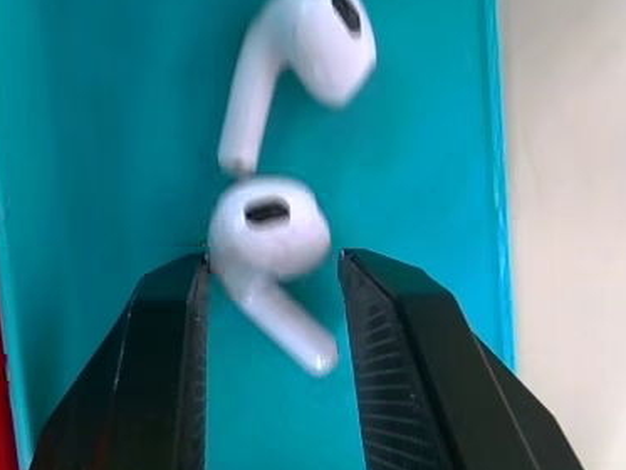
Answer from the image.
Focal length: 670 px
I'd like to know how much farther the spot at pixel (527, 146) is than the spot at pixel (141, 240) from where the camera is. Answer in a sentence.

The spot at pixel (527, 146) sits 2.5 centimeters further back.

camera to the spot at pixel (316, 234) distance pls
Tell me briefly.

Estimated at 10.3 centimeters.

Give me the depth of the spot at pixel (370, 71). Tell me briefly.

Around 11.4 centimeters.

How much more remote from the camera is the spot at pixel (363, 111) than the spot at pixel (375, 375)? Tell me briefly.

Around 2.9 centimeters, I think.

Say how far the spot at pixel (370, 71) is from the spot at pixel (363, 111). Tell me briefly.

Best guess: 0.7 centimeters.

